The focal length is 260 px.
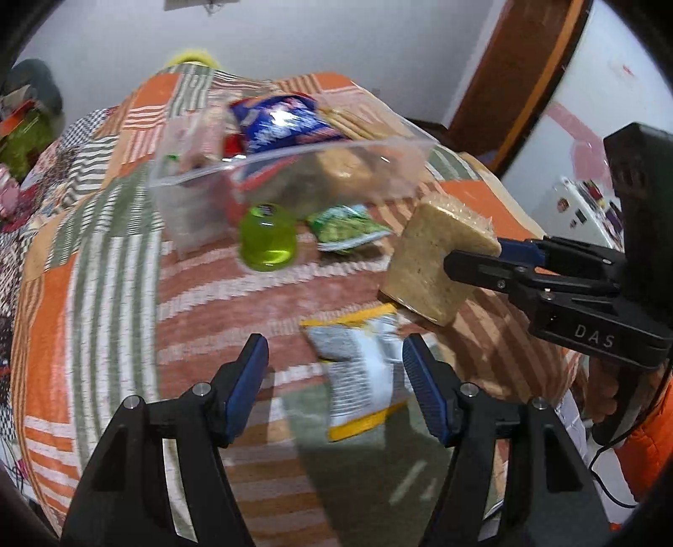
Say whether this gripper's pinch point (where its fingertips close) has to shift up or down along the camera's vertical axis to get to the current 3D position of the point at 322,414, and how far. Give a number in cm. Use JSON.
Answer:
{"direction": "down", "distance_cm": 4.7}

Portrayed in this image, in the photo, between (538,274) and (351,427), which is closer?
(538,274)

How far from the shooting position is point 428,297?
0.161m

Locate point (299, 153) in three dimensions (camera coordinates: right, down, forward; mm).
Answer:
(-28, -86, 173)

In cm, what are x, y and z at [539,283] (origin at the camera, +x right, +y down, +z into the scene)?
(9.1, 0.5, 9.0)

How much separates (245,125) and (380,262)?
0.160 m

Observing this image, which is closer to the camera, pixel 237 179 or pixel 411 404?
pixel 411 404

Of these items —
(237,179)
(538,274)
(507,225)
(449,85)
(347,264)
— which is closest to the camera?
(538,274)

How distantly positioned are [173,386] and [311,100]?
0.856 ft

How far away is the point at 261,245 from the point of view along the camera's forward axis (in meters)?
0.182

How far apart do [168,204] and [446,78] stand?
235.2 centimetres

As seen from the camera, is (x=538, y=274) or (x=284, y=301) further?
(x=284, y=301)

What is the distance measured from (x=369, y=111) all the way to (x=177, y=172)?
0.242 meters

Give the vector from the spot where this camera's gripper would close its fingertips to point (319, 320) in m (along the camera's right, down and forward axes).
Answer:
(-0.012, -0.002, 0.040)

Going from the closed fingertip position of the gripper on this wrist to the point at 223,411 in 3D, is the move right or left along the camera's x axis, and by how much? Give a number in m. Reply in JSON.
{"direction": "left", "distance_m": 0.036}

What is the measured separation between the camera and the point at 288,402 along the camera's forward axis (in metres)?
0.135

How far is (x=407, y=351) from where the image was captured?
4.33 inches

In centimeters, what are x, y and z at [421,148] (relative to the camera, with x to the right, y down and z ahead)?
(8.1, -11.9, 22.0)

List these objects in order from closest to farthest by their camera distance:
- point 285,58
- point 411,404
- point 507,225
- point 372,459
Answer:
point 372,459 → point 411,404 → point 507,225 → point 285,58

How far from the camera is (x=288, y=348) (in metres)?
0.157

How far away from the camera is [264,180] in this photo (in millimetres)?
179

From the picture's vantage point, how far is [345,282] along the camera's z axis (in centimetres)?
19.1

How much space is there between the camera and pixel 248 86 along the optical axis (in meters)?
0.582

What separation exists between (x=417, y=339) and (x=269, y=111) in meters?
0.194

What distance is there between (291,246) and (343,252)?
42mm

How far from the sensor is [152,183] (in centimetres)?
13.4

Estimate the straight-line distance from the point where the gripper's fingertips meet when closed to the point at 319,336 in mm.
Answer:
21
